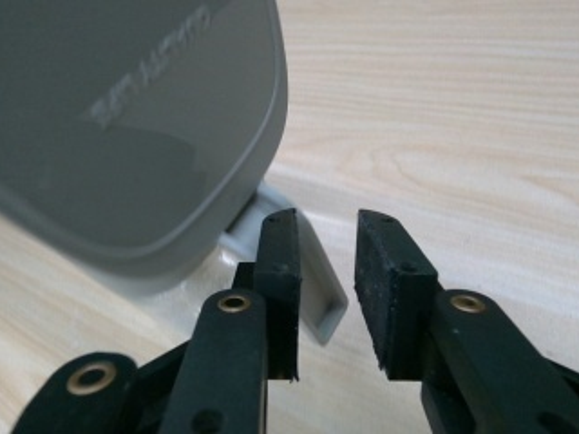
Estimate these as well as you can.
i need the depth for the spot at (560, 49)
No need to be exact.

248 mm.

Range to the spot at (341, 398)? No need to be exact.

163 mm.

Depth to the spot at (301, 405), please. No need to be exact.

166 mm.

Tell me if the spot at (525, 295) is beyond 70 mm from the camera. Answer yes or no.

Yes.

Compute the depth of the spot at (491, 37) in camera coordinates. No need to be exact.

272 mm.

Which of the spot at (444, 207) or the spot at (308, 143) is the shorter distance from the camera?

The spot at (444, 207).

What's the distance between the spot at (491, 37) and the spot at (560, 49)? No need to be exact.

44 mm.

